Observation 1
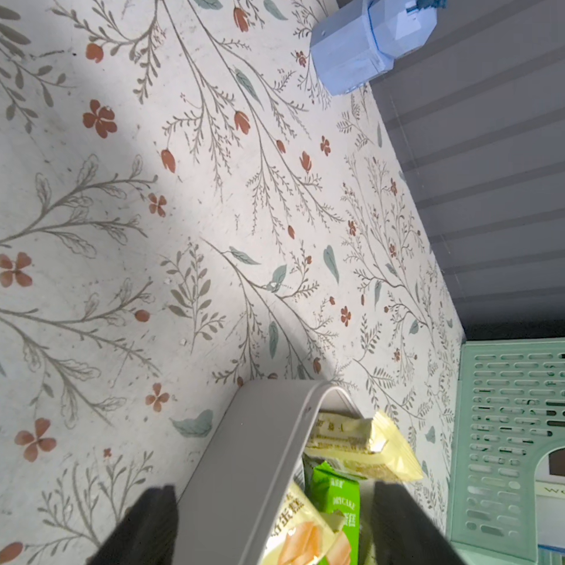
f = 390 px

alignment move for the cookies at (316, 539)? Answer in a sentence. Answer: You point straight at the cookies at (316, 539) after moving 2.7 cm right and 13.0 cm down.
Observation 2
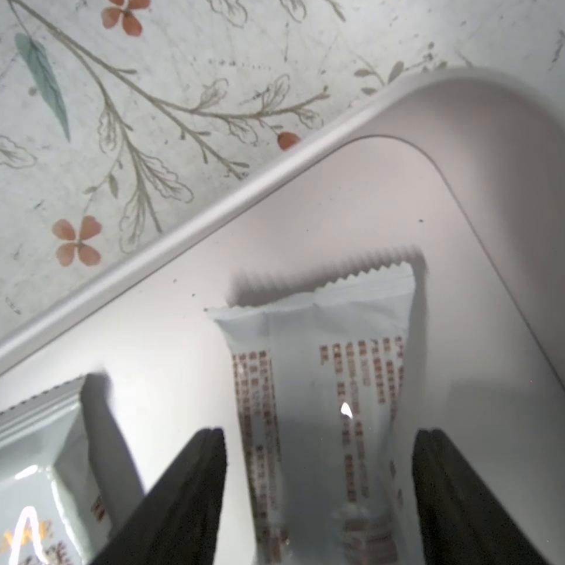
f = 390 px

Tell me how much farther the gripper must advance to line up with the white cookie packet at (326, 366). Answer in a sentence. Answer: In the gripper's forward direction, the gap from the tips to the white cookie packet at (326, 366) measures 1.3 cm.
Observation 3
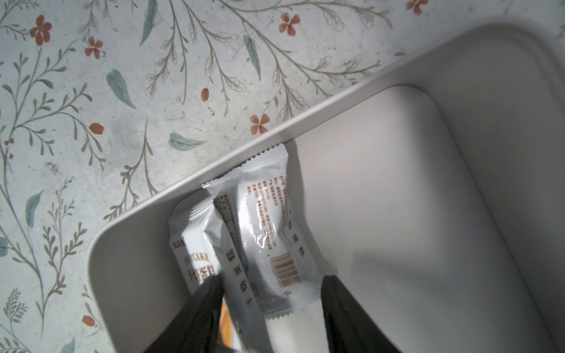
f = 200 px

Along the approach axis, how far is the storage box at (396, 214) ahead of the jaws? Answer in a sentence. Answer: Looking down the gripper's axis, the fingertips are behind the storage box at (396, 214) by 3.4 cm.
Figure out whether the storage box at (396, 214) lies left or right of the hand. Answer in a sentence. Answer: Aligning the TCP with the storage box at (396, 214) requires a shift to the right.
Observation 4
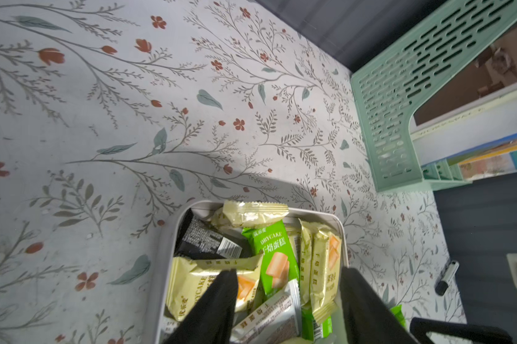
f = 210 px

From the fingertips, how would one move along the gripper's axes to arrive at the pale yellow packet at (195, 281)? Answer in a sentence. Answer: Along the gripper's own axes, the pale yellow packet at (195, 281) is offset from the fingertips by 7.0 cm left, 6.2 cm down and 4.2 cm forward.
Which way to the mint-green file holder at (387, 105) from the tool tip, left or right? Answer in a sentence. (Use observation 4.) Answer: The mint-green file holder at (387, 105) lies to the gripper's right.
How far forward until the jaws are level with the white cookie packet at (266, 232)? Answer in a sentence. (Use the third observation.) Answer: The forward offset of the white cookie packet at (266, 232) from the gripper's fingertips along the gripper's axis is 1.5 cm.
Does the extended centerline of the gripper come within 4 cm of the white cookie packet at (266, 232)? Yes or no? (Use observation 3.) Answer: Yes
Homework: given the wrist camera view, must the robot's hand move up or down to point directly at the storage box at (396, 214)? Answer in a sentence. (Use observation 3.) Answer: To be aimed dead at the storage box at (396, 214), I should move in my camera view up.
